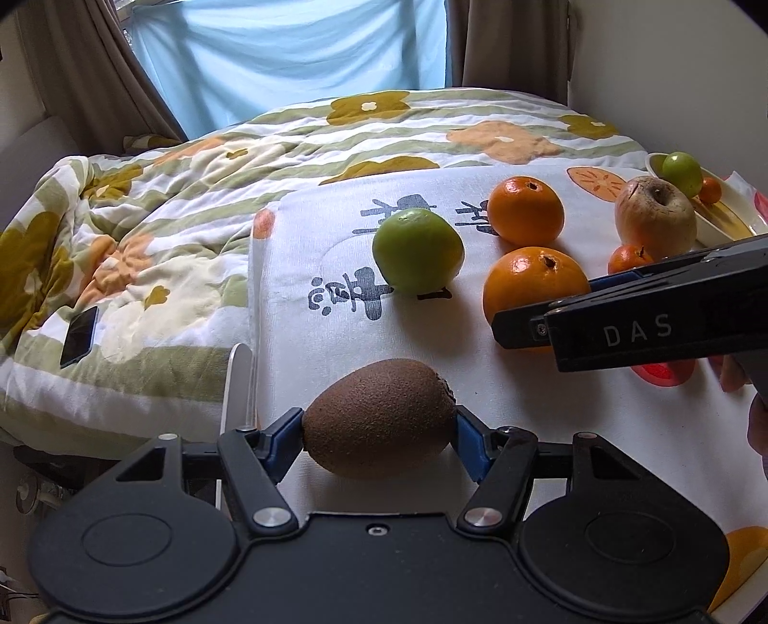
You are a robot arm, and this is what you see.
width across the brown kiwi at pixel [388, 416]:
59 mm
the brown kiwi at pixel [388, 416] depth value:
125 mm
depth of the flowered quilt at pixel [148, 237]:
680 mm
